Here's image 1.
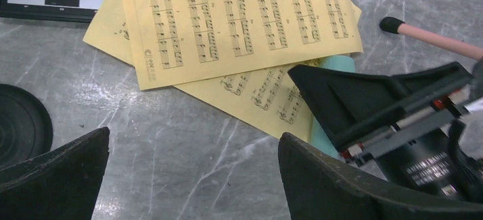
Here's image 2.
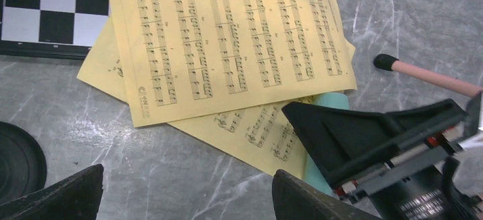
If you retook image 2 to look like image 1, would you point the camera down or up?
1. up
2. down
2. down
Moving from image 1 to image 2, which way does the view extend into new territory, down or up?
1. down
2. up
2. up
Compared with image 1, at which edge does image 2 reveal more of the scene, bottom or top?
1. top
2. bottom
1. top
